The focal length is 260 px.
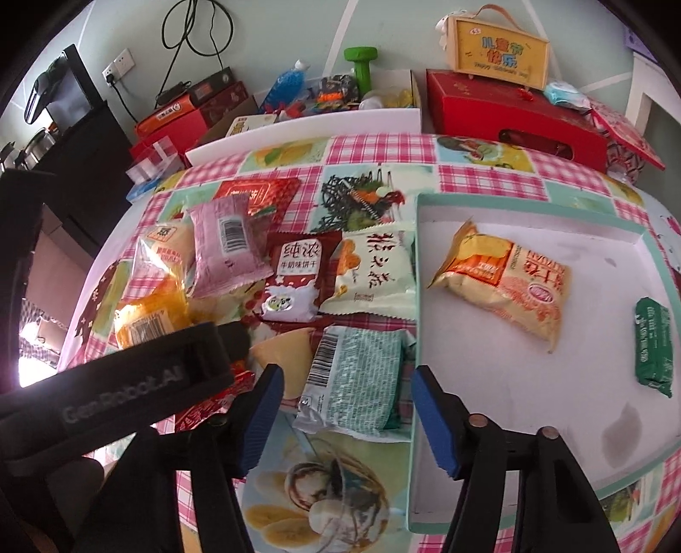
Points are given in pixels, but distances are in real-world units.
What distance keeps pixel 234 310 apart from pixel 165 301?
0.198ft

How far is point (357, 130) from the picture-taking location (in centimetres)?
30.6

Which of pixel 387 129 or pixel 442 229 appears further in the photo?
pixel 387 129

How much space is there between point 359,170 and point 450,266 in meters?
0.159

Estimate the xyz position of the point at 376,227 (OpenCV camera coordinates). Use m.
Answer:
(0.026, -0.060, 0.209)

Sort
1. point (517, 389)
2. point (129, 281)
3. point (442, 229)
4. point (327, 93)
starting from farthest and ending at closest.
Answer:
point (327, 93), point (129, 281), point (442, 229), point (517, 389)

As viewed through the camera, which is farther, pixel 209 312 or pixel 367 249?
pixel 209 312

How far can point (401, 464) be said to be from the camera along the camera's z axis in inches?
5.23

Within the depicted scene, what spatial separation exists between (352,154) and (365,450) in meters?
0.289

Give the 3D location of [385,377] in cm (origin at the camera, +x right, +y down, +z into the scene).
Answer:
(2.2, 4.2, 13.6)

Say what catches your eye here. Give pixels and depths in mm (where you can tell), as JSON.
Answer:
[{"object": "green dumbbell", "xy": [362, 64]}, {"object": "dark green pack", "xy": [653, 345]}, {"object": "yellow-orange pack", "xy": [507, 281], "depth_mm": 136}, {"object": "white board", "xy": [307, 128], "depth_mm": 315}, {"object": "pale green pack", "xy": [353, 379], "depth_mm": 138}, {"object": "yellow carton", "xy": [498, 47]}]

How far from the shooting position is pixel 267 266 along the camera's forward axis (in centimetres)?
18.6

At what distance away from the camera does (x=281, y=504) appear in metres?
0.130

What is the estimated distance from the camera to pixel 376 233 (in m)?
0.199

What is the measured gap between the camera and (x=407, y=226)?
0.201 meters

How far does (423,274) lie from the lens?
18.8cm

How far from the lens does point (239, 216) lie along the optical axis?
0.194 meters

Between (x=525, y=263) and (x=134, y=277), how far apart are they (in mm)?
413
